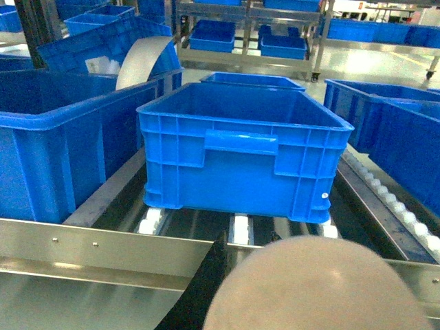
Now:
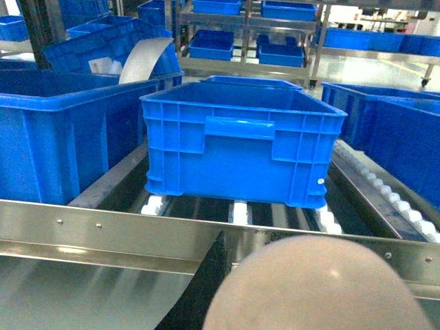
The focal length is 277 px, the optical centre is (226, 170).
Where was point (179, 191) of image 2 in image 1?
[178, 204]
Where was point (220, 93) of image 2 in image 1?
[221, 93]
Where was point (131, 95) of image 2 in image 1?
[129, 99]
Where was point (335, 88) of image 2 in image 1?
[339, 86]
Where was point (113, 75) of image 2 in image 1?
[111, 76]
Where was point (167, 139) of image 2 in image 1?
[165, 152]
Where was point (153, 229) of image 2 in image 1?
[151, 248]
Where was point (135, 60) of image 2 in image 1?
[133, 61]
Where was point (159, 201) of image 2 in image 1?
[158, 213]
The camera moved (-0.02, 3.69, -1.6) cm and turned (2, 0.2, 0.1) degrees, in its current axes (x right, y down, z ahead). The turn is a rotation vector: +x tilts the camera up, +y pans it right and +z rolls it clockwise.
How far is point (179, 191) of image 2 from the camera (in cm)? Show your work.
Same point in image 1: (178, 204)
Lens distortion: small
Without the rotation = (178, 204) rotated by (-2, -0.2, -0.1) degrees = (177, 214)
Parallax in y = 214 - 191 = 23 px
Pixels from centre = 214 - 170 = 44 px
Depth = (focal length * move down - pixels from centre * move ahead) / parallax = (277 * 3.69 - 44 * (-1.6)) / 23 = (1022.13 - (-70.4)) / 23 = 1092.53 / 23 = 47.5 cm
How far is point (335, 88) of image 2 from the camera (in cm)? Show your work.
Same point in image 1: (339, 86)
Lens distortion: small
Without the rotation = (339, 86) rotated by (-2, -0.2, -0.1) degrees = (337, 96)
Parallax in y = 96 - 88 = 8 px, too small to triangulate
Depth ≈ 103.9 cm
